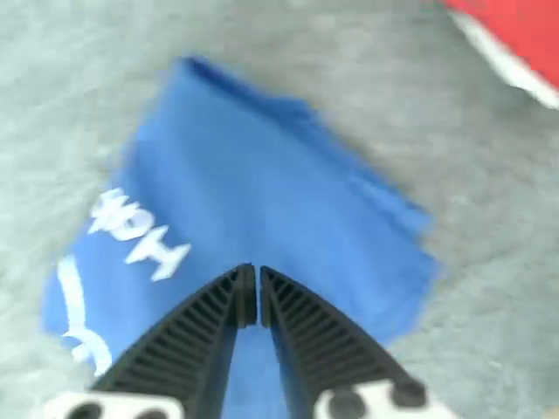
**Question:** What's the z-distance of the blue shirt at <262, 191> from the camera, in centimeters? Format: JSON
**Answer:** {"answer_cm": 19.4}

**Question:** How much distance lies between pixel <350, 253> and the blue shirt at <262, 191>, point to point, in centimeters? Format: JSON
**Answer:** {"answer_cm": 5.3}

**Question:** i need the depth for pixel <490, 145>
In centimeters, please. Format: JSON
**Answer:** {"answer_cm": 20.6}

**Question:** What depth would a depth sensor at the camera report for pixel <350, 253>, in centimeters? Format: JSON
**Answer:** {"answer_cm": 19.1}

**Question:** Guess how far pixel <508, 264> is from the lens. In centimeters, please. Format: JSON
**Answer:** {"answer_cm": 21.0}

